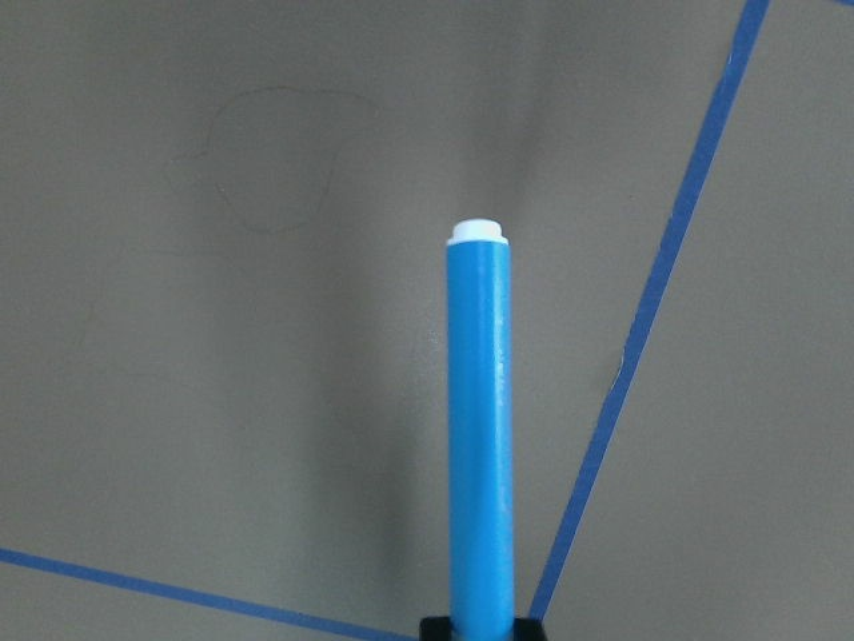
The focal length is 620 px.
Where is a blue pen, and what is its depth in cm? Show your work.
Position in the image: (478, 250)
Endpoints: (450, 430), (510, 429)
Size in the image = √((510 − 450)² + (430 − 429)²) = 60 px
Actual size ≈ 1.4 cm
Distance = focal length × actual size / size in the image = 620 × 1.4 / 60 = 14.5 cm
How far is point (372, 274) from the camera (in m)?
0.315
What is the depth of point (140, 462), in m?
0.355
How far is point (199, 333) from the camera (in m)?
0.328
